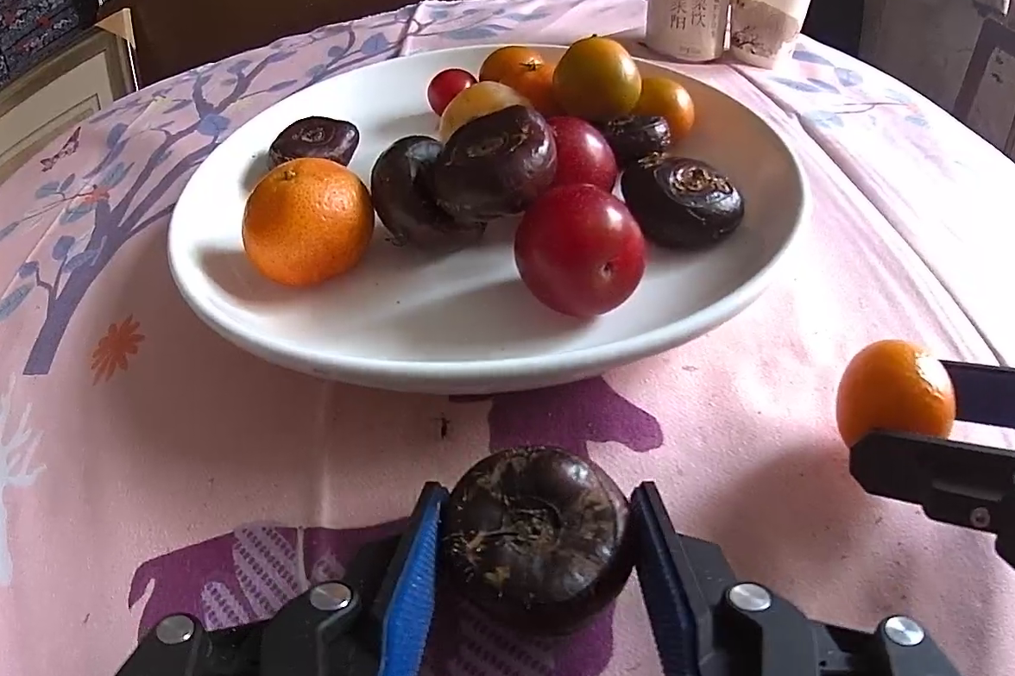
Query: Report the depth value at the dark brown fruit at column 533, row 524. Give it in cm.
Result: The camera is 10.4 cm from the dark brown fruit at column 533, row 524.
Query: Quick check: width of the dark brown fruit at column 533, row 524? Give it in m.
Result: 0.040 m, roughly.
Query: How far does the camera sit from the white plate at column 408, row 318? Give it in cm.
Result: The white plate at column 408, row 318 sits about 16.5 cm away.
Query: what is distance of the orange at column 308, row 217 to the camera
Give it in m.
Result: 0.150 m from the camera.
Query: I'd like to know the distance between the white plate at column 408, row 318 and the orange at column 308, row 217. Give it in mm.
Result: Somewhere around 46 mm.
